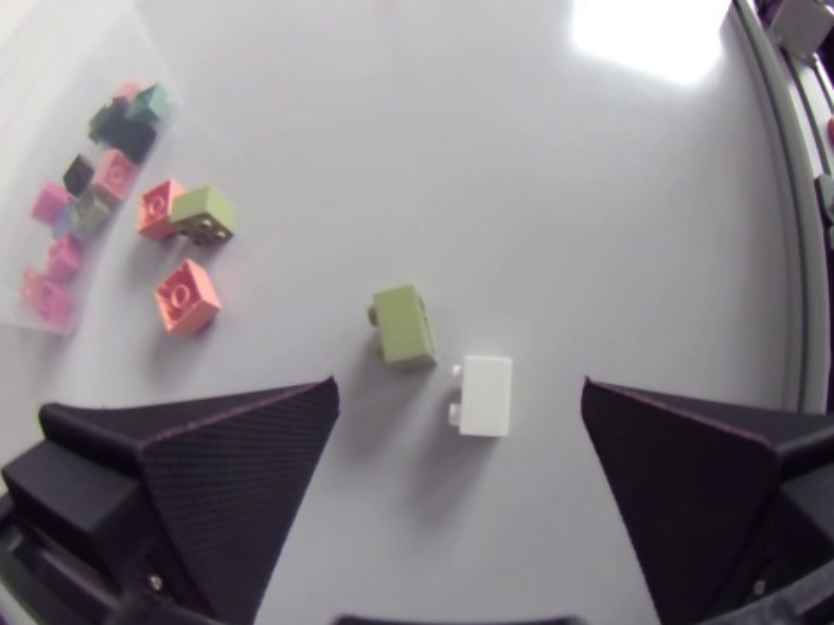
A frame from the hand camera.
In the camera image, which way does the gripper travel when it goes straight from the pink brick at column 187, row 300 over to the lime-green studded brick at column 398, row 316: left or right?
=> right
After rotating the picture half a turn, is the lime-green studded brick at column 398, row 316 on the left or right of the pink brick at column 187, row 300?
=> left
